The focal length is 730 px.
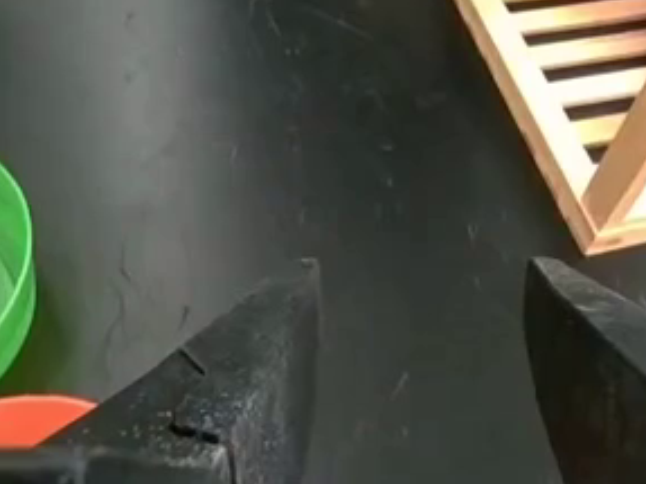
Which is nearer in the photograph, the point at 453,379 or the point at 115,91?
the point at 453,379

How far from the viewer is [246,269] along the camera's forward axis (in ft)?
1.030

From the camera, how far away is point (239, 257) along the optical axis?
31.7 centimetres

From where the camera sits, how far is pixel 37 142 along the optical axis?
0.350 m

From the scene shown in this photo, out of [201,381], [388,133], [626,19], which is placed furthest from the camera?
[626,19]

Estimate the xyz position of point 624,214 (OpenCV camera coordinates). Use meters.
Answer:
(0.124, -0.011, 0.293)

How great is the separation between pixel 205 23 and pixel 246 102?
63 mm

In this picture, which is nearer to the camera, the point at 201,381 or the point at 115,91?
the point at 201,381

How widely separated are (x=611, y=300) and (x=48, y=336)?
0.254 metres

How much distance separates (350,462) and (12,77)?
25.2cm

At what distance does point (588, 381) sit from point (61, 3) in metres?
0.393

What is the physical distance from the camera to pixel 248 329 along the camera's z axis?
0.083m

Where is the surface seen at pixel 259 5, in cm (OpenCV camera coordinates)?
(-3.5, -13.2, 40.5)

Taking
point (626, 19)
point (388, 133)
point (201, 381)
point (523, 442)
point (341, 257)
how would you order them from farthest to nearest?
1. point (626, 19)
2. point (388, 133)
3. point (341, 257)
4. point (523, 442)
5. point (201, 381)

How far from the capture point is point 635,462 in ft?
0.239

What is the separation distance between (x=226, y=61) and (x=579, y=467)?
1.072 feet

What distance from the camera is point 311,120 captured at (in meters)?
0.360

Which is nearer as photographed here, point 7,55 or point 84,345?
point 84,345

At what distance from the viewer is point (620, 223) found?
0.991ft

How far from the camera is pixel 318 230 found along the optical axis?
32.5 centimetres

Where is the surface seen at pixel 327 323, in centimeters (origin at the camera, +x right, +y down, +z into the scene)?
(0.2, 3.2, 30.1)

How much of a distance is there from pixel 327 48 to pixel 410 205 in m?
0.109

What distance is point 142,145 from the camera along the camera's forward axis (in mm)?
349
